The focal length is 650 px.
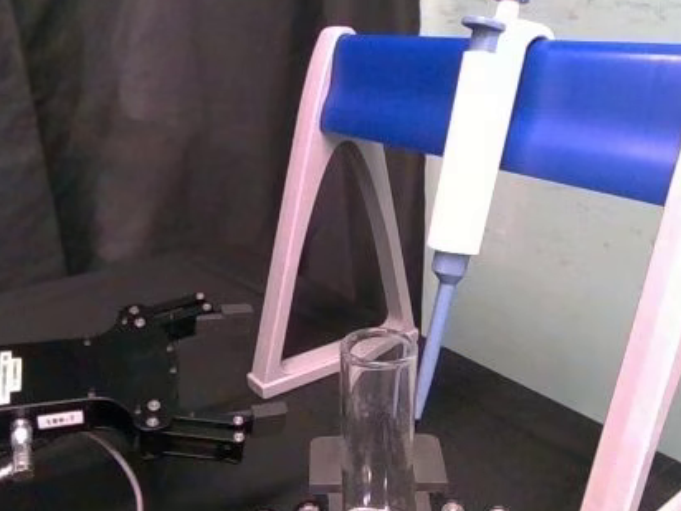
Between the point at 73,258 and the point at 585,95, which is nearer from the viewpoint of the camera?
the point at 585,95

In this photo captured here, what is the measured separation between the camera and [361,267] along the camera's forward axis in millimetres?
940

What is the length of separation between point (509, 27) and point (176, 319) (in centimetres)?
23.7

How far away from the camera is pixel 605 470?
0.967ft

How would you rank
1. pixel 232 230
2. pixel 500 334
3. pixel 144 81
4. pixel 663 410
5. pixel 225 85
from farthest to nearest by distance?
pixel 500 334, pixel 232 230, pixel 225 85, pixel 144 81, pixel 663 410

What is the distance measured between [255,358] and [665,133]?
1.126 feet

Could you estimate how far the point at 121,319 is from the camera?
1.177 ft

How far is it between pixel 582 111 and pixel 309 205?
0.730 feet

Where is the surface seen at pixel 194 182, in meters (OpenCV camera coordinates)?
(-0.180, -0.090, 0.797)

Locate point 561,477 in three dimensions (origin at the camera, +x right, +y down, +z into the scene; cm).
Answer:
(14.3, 14.3, 42.3)

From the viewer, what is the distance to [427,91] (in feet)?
1.285

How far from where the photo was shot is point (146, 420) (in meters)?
0.311

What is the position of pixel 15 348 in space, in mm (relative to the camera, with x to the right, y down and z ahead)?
(-166, 47, 326)

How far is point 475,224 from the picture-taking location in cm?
33.7

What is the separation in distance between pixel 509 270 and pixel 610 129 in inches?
23.26

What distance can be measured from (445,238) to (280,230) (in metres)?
0.186

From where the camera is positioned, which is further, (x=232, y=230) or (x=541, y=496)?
(x=232, y=230)

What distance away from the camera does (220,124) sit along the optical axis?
0.790 m

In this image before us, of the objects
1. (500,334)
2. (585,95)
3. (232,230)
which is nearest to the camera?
(585,95)

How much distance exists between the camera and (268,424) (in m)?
0.338

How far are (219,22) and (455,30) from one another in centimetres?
31.0

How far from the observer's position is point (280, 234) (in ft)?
1.615

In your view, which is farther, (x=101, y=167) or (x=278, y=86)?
(x=278, y=86)
